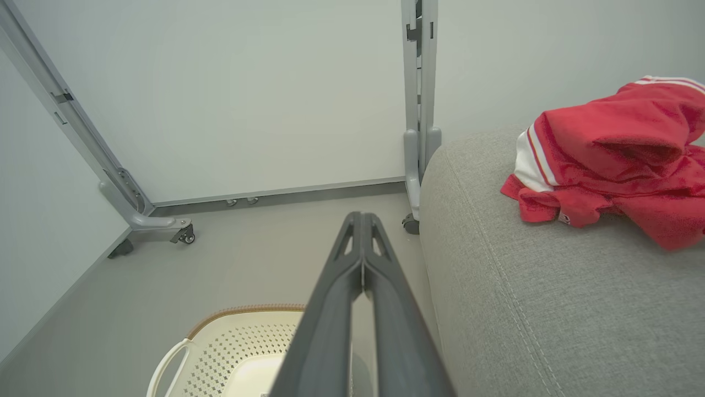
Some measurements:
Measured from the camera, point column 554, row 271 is 24.3 centimeters away.
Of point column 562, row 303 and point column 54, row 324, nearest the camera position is point column 562, row 303.
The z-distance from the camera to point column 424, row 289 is 63.2 centimeters.
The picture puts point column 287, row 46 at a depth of 67.3 centimeters.
